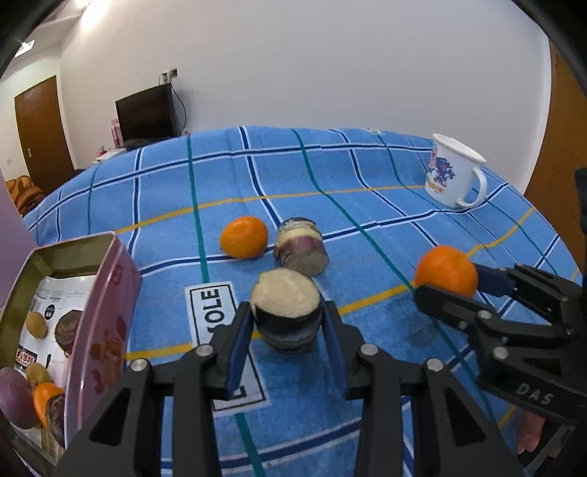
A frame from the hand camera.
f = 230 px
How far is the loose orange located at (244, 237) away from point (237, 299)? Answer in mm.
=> 50
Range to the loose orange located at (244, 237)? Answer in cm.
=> 17.6
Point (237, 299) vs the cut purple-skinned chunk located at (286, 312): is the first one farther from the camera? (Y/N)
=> Y
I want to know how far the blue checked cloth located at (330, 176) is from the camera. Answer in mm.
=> 298
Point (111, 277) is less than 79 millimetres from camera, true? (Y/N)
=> N
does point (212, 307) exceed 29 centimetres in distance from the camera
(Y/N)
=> N
